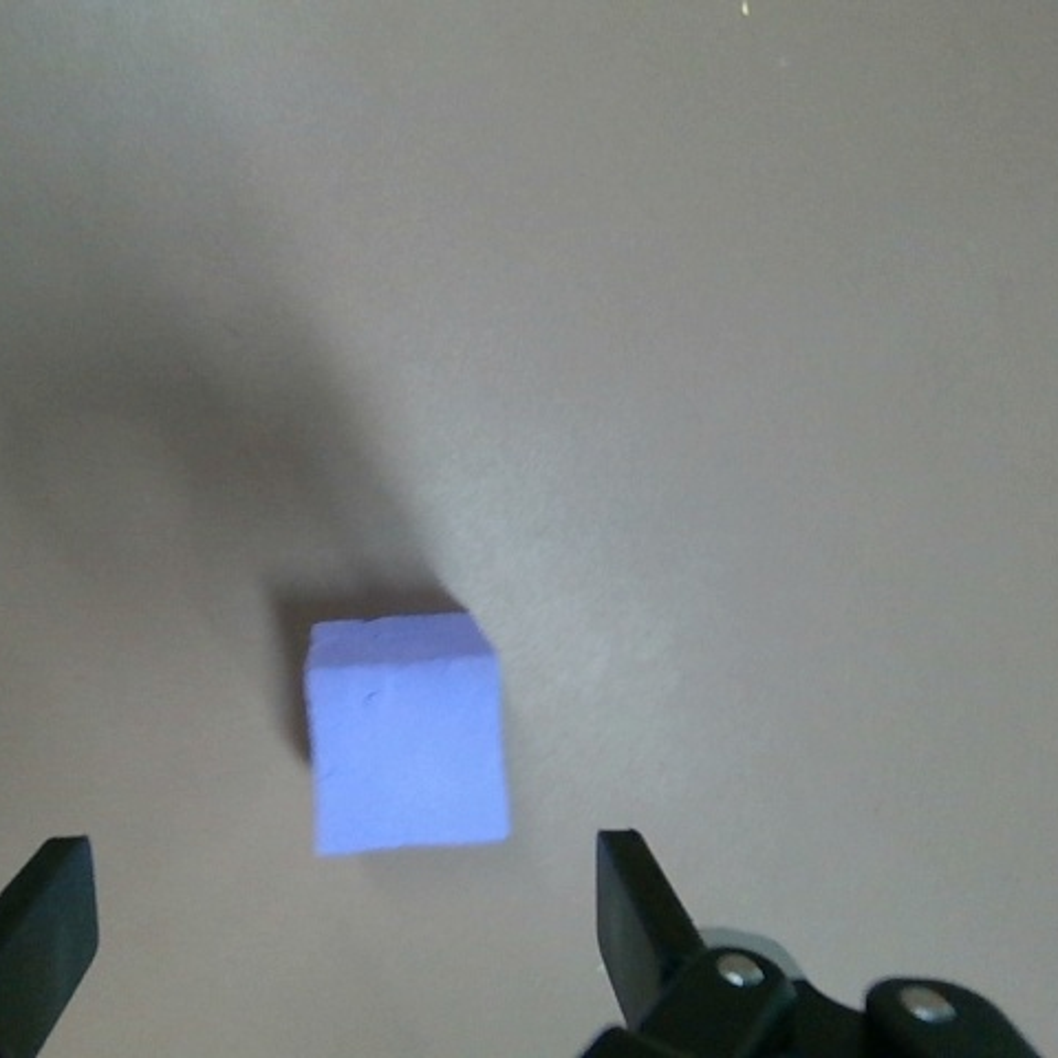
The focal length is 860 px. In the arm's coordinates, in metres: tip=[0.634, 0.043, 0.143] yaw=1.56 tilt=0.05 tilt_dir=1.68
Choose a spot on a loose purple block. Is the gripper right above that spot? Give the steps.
Loose purple block: at (404, 735)
Where the gripper would land: (350, 698)
Gap right in the image ~ 0.015 m
Gap up in the image ~ -0.013 m
Image right, in the arm's axes = (cos(yaw), sin(yaw)) = (cos(1.56), sin(1.56)) = (0.011, 1.000)
Image up, in the arm's axes = (-sin(yaw), cos(yaw)) = (-1.000, 0.011)
Move = gap right * image right + gap up * image up = 0.015 * (0.011, 1.000) + (-0.013) * (-1.000, 0.011) = (0.013, 0.015) m
New position = tip + move = (0.634, 0.043) + (0.013, 0.015) = (0.647, 0.058) m
Distance to move = sqrt(0.013**2 + 0.015**2) = 0.01985 m
Lined up (within 0.02 m)? 0.01985 < 0.02, so yes
